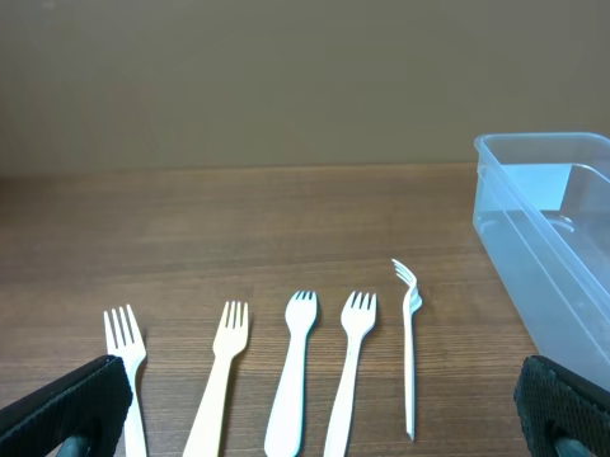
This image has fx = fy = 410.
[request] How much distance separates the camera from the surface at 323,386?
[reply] 11.5 inches
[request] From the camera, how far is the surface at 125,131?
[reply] 24.4 inches
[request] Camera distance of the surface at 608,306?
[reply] 8.0 inches
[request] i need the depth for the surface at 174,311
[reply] 14.6 inches
